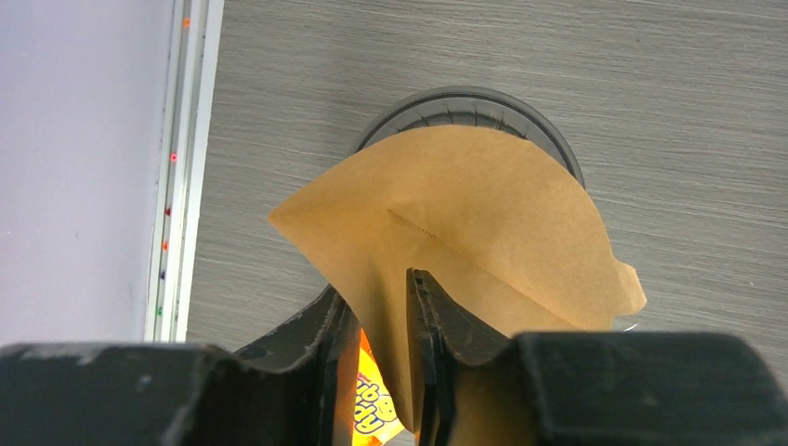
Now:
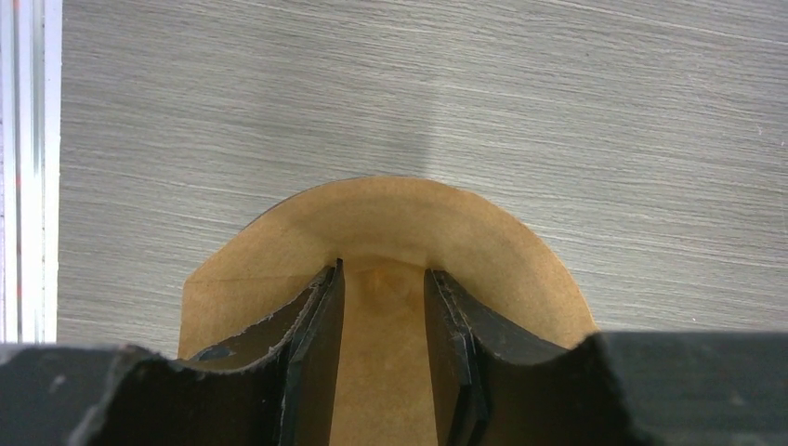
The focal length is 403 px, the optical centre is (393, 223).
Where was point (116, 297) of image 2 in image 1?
[239, 243]
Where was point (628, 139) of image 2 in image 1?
[678, 113]
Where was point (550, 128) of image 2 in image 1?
[604, 104]
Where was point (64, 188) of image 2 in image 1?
[209, 154]
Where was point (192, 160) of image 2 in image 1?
[305, 132]
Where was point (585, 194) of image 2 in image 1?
[638, 162]
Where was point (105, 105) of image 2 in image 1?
[244, 90]
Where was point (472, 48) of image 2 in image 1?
[535, 39]
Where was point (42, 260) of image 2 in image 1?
[187, 211]
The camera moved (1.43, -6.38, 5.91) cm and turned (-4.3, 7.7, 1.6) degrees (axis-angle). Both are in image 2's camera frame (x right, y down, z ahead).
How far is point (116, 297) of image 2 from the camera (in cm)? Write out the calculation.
Match in image 1: (239, 243)
Lens distortion: small
Without the rotation = (239, 243) rotated by (4.3, -7.7, -1.6) degrees = (174, 218)
Parallax in y = 218 - 297 = -79 px
Pixels from centre = 218 - 223 = -5 px
Depth = (focal length * move down - pixels from centre * move ahead) / parallax = (403 * (-6.38) - (-5) * 5.91) / (-79) = (-2571.14 - (-29.55)) / (-79) = -2541.59 / (-79) = 32.2 cm
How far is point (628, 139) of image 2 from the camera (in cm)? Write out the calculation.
Match in image 1: (678, 113)
Lens distortion: small
Without the rotation = (678, 113) rotated by (4.3, -7.7, -1.6) degrees = (605, 83)
Parallax in y = 83 - 139 = -56 px
Pixels from centre = 83 - 223 = -140 px
Depth = (focal length * move down - pixels from centre * move ahead) / parallax = (403 * (-6.38) - (-140) * 5.91) / (-56) = (-2571.14 - (-827.4)) / (-56) = -1743.74 / (-56) = 31.1 cm
